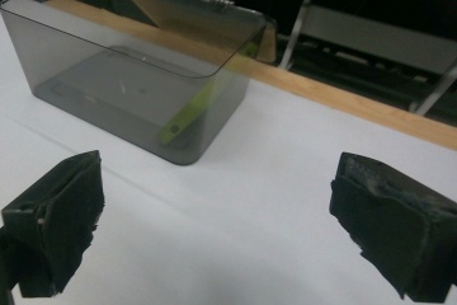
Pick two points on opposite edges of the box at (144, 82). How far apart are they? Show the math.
True span: about 24.4 cm
Edge pixels: (28, 82), (246, 82)
Apparent span = 246 - 28 = 218 px
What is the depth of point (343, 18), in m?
1.375
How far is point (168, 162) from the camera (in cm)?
27.1
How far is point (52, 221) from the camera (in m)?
0.064
